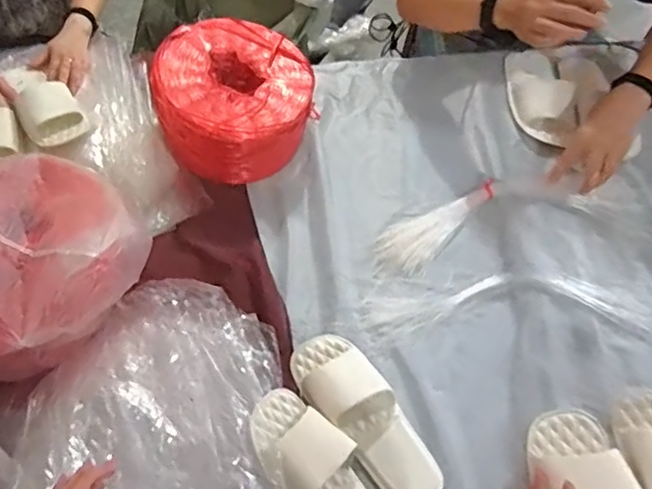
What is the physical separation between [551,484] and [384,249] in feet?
1.144

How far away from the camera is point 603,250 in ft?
3.027

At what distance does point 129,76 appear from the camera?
947mm

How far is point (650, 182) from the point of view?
3.261 feet

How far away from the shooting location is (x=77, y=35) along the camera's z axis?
96.5 cm

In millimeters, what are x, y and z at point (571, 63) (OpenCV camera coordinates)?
(434, -334, 1091)

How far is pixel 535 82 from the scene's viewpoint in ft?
3.408

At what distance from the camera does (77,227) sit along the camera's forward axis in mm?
667

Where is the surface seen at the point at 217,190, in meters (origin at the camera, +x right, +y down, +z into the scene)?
(-0.183, -0.090, 0.902)

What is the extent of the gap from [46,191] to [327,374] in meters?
0.452

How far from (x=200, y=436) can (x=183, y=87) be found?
0.537 metres

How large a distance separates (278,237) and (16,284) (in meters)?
0.396

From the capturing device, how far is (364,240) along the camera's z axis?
0.891m

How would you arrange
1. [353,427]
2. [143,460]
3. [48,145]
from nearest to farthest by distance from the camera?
[143,460] < [353,427] < [48,145]

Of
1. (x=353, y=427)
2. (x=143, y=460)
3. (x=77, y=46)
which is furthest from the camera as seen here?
(x=77, y=46)

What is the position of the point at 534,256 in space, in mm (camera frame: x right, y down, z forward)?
(296, 12, 903)

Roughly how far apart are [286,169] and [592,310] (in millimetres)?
483

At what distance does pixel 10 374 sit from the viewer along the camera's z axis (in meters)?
0.656

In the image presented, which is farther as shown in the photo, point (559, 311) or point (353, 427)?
point (559, 311)

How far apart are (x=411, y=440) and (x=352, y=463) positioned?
0.084 metres

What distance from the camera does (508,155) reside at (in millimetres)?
979

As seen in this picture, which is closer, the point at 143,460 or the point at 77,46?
the point at 143,460

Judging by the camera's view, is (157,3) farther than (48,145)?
Yes
